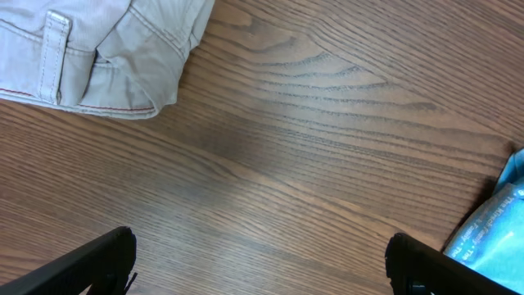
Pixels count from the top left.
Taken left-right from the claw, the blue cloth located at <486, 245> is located 8.8 in right.
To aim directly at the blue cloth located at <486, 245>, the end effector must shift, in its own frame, down.
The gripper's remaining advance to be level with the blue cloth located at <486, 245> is 4.9 in.
